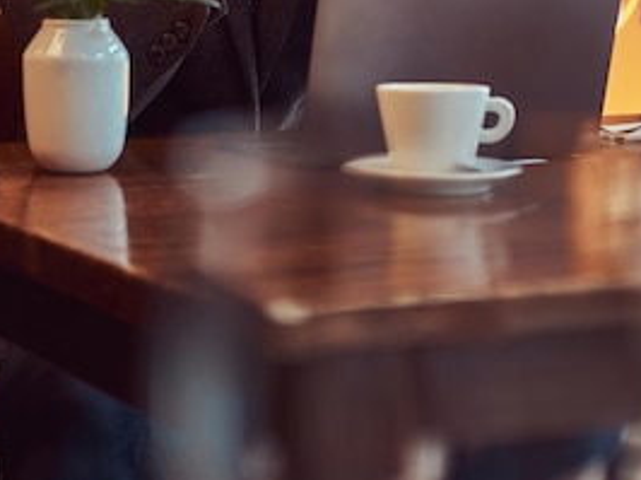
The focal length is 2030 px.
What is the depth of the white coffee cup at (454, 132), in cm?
145.9
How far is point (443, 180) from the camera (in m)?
1.451
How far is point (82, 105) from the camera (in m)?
1.608
